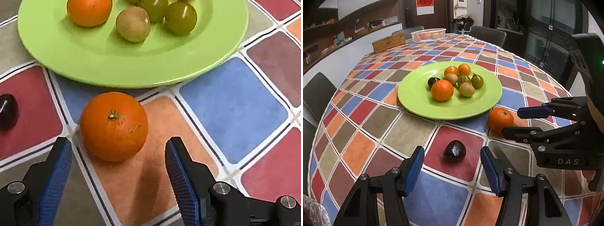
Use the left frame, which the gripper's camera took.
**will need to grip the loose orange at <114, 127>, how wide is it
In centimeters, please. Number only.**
3.9

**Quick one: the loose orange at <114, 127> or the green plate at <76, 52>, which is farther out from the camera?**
green plate

